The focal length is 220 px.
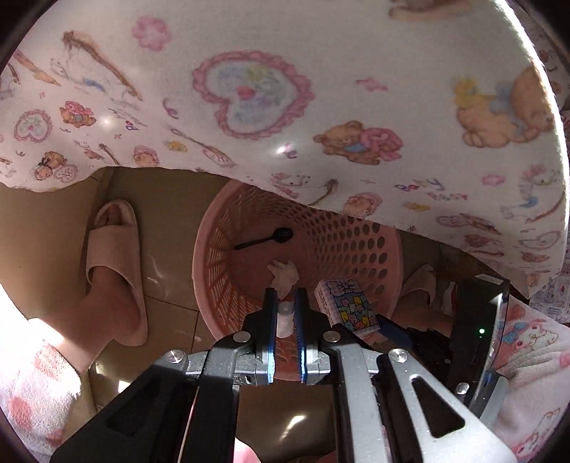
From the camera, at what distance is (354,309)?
220 millimetres

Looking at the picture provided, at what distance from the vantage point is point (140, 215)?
1.146 ft

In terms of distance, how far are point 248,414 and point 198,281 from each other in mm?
426

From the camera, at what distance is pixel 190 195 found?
37.9cm

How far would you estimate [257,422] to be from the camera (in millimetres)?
384

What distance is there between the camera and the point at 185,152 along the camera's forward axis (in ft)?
0.403

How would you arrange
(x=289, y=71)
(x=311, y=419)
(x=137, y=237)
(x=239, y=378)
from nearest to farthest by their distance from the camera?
(x=289, y=71) → (x=239, y=378) → (x=137, y=237) → (x=311, y=419)

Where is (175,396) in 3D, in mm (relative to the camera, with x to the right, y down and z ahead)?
(-33, 49, 48)

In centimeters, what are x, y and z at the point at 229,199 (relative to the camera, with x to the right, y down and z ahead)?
(-5.1, -3.6, 20.2)

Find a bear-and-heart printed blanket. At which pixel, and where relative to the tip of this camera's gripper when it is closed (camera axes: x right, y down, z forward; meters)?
(285, 89), offset (0.001, -0.074, -0.082)

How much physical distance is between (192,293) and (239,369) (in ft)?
1.157

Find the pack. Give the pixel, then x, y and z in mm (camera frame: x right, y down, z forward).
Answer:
(349, 306), at (71, 74, 221)

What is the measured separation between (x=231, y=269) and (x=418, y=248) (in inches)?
19.63

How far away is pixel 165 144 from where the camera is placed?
0.118 meters

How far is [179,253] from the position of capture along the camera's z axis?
371 millimetres

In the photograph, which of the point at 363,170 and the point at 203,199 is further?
the point at 203,199

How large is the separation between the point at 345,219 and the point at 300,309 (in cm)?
23.8

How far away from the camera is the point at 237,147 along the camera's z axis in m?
0.078

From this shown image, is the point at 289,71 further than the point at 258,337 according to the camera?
No

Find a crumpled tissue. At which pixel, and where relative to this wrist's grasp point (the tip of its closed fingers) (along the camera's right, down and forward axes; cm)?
(283, 274), offset (0.1, 3.5, 28.6)

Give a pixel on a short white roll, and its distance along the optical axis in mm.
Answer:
(285, 322), 122 mm

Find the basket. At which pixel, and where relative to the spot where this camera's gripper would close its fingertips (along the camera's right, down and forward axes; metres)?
(356, 245), offset (0.109, -0.023, 0.185)
